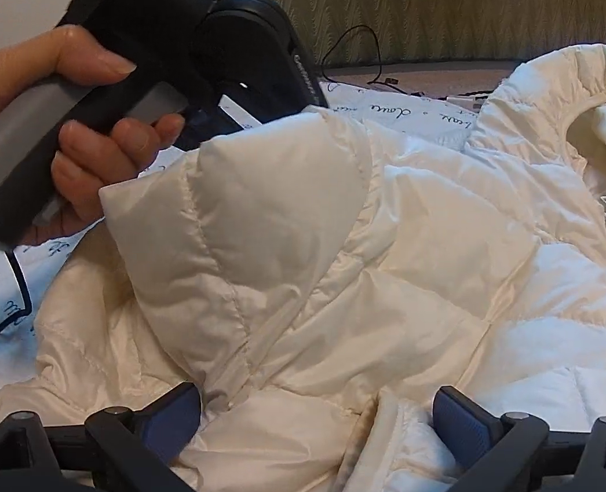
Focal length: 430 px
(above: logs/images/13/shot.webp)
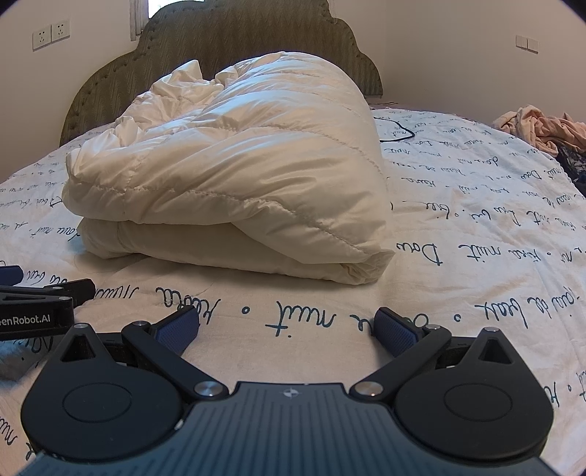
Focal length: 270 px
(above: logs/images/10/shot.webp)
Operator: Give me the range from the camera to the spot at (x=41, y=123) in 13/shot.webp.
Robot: around 14.0 centimetres
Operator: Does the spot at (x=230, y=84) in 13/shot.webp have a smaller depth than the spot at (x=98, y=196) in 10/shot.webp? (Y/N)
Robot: N
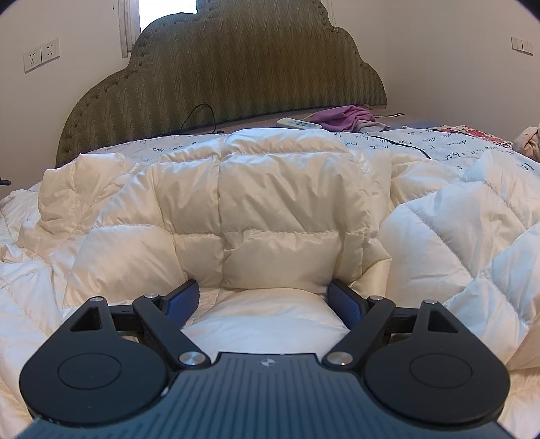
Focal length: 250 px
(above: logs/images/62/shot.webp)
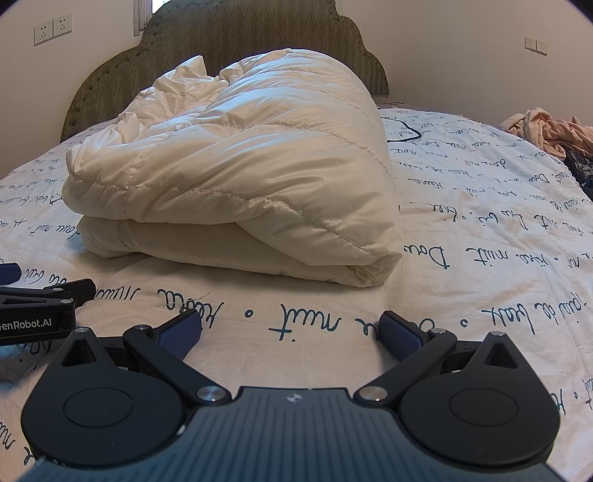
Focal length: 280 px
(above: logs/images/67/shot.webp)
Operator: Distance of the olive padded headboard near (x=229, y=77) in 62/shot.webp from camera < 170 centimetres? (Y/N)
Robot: Y
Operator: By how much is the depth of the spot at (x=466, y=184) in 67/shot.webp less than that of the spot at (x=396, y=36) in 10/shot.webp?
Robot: 126.3 centimetres
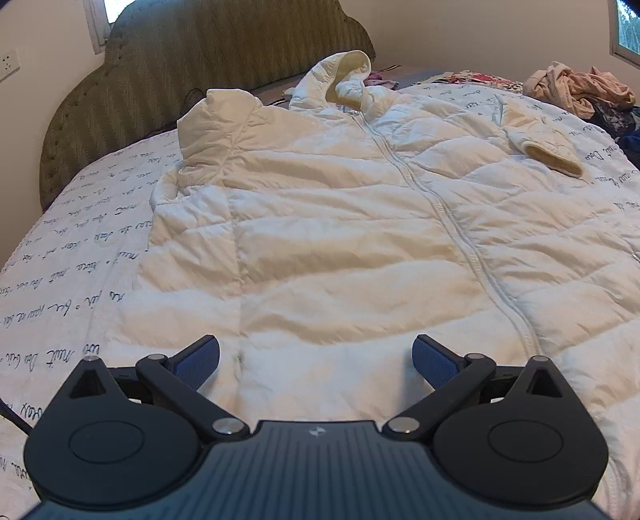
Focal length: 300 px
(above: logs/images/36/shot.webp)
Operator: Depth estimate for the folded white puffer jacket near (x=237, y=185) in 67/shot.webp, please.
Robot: around 13.1 centimetres
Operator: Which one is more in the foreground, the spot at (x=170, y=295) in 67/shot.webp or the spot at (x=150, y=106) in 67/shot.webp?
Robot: the spot at (x=170, y=295) in 67/shot.webp
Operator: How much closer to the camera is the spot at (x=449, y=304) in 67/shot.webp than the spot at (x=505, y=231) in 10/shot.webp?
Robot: 5.6 centimetres
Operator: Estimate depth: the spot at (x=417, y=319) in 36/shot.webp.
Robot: around 16.7 centimetres
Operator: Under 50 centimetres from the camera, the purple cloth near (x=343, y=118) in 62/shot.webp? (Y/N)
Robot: N
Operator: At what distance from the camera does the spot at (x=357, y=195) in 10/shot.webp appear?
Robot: around 15.0 centimetres
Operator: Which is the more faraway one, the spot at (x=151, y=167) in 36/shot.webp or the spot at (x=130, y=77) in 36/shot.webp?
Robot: the spot at (x=130, y=77) in 36/shot.webp
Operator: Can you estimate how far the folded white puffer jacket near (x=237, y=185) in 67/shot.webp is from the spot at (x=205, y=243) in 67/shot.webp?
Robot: around 4.8 centimetres
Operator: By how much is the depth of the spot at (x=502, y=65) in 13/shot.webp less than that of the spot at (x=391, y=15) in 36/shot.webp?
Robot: 49.4 centimetres
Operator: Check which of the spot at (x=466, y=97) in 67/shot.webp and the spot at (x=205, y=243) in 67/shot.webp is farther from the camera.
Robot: the spot at (x=466, y=97) in 67/shot.webp
